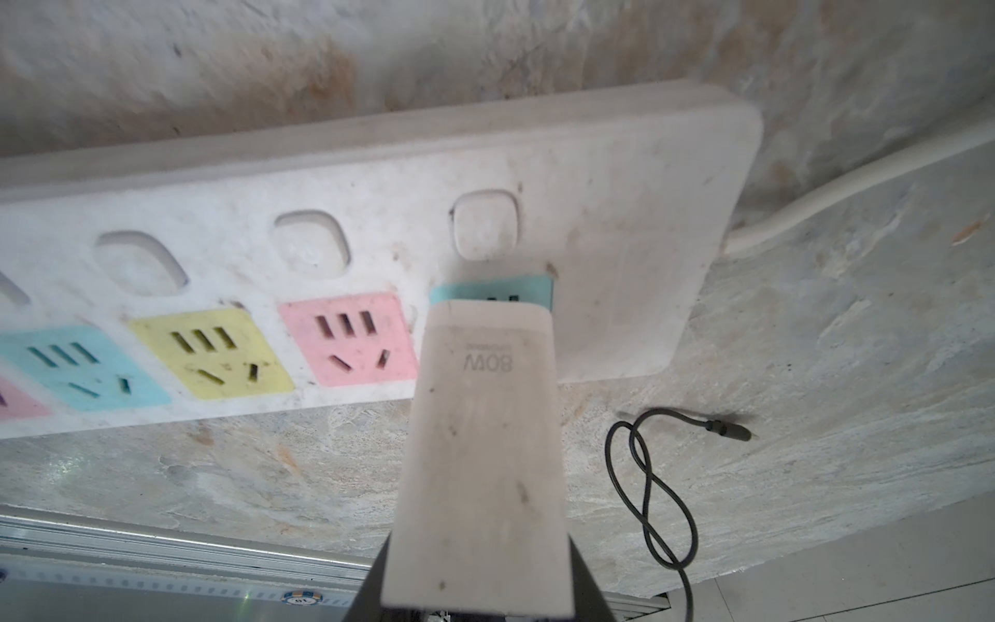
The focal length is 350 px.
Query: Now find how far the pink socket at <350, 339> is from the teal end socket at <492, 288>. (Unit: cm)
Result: 5.0
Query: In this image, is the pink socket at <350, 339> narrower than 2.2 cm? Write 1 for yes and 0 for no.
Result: 0
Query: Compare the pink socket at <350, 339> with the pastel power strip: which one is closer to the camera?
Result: pastel power strip
